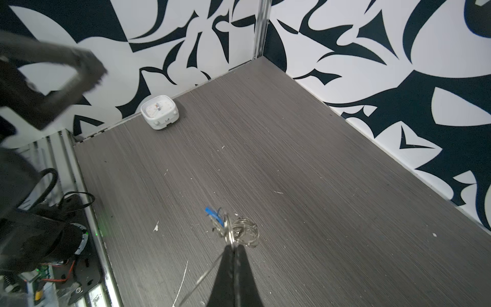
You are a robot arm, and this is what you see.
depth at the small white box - 0.502 m
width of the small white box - 0.091 m
